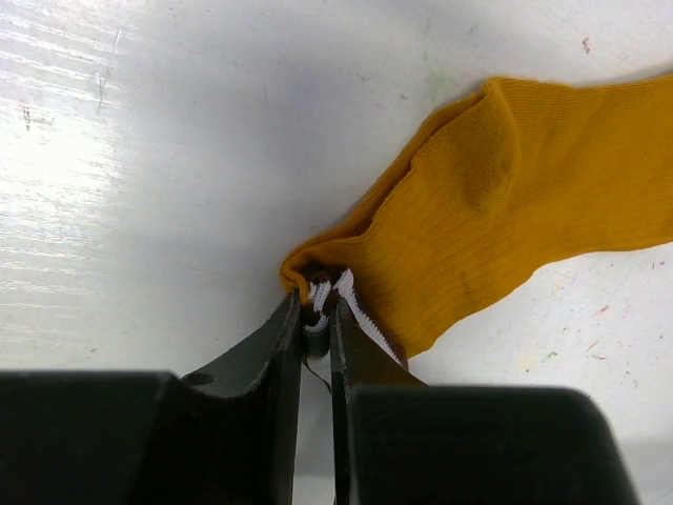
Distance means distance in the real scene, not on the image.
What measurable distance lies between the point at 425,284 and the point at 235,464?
0.124 m

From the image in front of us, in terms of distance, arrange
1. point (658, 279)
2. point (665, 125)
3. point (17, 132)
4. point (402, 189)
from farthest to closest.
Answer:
point (658, 279) > point (665, 125) > point (402, 189) > point (17, 132)

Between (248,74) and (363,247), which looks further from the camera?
(363,247)

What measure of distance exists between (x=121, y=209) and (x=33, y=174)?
0.97 inches

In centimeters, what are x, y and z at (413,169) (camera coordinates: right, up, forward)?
(2.9, 3.1, 14.9)

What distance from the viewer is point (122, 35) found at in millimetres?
109

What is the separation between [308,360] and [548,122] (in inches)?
5.10

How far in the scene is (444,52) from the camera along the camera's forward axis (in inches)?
5.45

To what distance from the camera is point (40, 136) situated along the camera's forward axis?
0.114 meters

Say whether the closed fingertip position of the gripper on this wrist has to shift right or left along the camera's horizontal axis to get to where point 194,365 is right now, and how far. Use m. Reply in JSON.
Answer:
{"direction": "left", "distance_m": 0.050}

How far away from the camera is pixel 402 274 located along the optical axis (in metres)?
0.165

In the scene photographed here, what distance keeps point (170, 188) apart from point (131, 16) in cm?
4.8

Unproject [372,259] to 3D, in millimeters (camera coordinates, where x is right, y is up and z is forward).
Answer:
(14, -2, 157)

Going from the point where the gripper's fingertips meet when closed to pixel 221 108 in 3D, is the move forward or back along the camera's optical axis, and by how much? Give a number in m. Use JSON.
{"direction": "back", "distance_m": 0.024}

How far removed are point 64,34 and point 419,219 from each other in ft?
0.404

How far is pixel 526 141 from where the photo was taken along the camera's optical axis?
0.516 feet

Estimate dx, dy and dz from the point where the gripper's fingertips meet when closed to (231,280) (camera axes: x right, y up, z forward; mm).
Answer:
(-32, 8, 3)

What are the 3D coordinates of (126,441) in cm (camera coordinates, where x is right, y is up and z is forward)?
(-1.9, -1.7, 3.7)

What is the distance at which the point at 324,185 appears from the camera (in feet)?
0.482

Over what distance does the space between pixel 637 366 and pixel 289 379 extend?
0.270 metres

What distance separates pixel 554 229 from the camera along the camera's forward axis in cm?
18.5

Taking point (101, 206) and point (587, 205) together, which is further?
point (587, 205)

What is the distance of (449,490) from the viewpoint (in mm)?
29

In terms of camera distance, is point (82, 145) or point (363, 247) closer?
point (82, 145)

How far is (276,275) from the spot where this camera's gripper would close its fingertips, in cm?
2.1

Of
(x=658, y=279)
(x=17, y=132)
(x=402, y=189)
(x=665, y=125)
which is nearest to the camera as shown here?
(x=17, y=132)

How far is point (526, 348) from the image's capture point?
0.228 m
